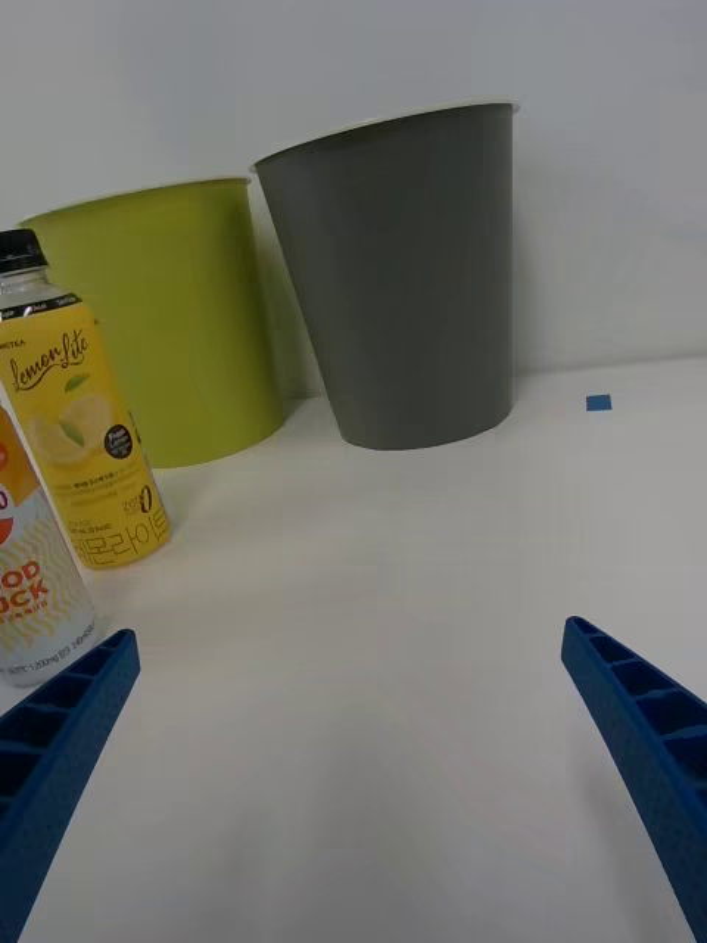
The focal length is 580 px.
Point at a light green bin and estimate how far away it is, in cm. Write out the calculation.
Pixel: (177, 302)
Opposite edges: (133, 194), (187, 464)
Apparent size = sqrt((187 - 133)^2 + (464 - 194)^2) = 275 px
True size: about 22.4 cm
Depth = focal length * true size / apparent size = 580 * 22.4 / 275 = 47.2 cm
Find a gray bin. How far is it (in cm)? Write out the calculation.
Pixel: (398, 267)
Opposite edges: (381, 123), (451, 439)
Apparent size = sqrt((451 - 381)^2 + (439 - 123)^2) = 324 px
True size: about 22.5 cm
Depth = focal length * true size / apparent size = 580 * 22.5 / 324 = 40.3 cm
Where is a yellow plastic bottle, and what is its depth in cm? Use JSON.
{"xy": [55, 369], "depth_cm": 32.3}
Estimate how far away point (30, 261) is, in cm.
31.9
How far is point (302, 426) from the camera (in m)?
0.57
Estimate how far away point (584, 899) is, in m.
0.15
